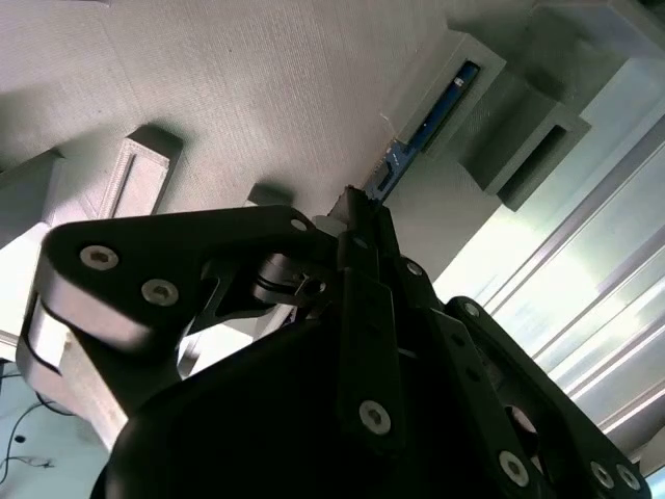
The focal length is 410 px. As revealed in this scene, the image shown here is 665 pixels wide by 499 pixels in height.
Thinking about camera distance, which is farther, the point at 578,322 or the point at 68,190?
the point at 578,322

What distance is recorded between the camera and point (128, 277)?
76 mm

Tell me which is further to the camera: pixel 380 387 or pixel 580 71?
pixel 580 71

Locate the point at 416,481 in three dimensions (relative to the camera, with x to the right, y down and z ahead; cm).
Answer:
(1.4, 3.8, 6.6)

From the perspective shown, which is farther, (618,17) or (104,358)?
(618,17)

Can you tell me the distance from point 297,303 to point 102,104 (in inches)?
4.17

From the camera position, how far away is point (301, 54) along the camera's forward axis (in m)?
0.139

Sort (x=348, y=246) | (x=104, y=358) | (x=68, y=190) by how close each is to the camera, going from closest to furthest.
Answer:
(x=104, y=358), (x=348, y=246), (x=68, y=190)

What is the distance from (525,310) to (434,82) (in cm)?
13.2

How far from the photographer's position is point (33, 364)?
82 millimetres

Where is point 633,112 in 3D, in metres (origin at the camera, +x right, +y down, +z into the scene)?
(0.113, -0.050, 0.152)

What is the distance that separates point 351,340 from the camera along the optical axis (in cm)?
8.1

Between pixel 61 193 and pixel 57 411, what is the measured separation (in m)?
1.648

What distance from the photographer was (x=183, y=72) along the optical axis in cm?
14.2

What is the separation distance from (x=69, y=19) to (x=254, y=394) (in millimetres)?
140

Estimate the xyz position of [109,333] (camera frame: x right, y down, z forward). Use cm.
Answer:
(-3.8, 1.5, 7.1)

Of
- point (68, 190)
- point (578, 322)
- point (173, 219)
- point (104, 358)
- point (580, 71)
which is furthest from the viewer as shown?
point (578, 322)

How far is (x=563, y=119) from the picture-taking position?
12.6 cm

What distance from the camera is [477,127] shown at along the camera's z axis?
15.0 centimetres

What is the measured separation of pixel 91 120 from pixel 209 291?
98 mm

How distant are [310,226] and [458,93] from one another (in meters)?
0.059

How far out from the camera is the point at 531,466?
7.0 cm

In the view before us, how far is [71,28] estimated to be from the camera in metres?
0.135
